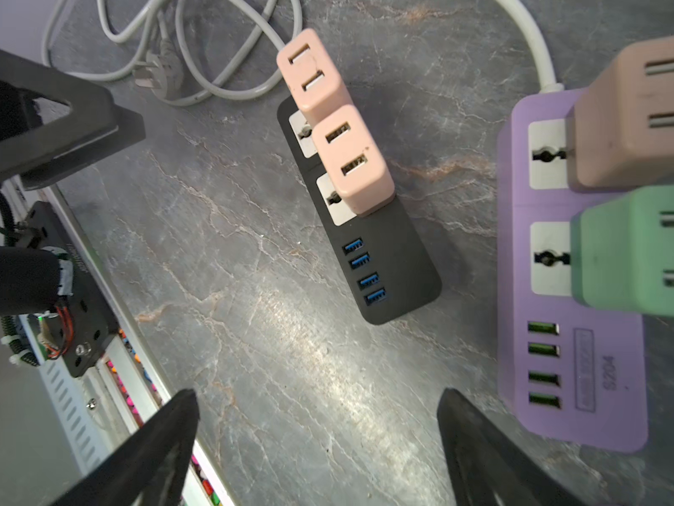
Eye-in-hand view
Query: What distance along the pointing axis separates the jaws from the green plug (cm)?
Result: 2.2 cm from the fingertips.
Query: What distance is the purple power strip from the robot's fingertips (cm)?
Result: About 13.4 cm straight-line.
Query: Is the green plug located at the right of the gripper, in this picture? Yes or no?
Result: yes
Query: What vertical jog, in the gripper frame, puts the fingertips in line with the green plug (cm)?
Result: Go 4.6 cm up.
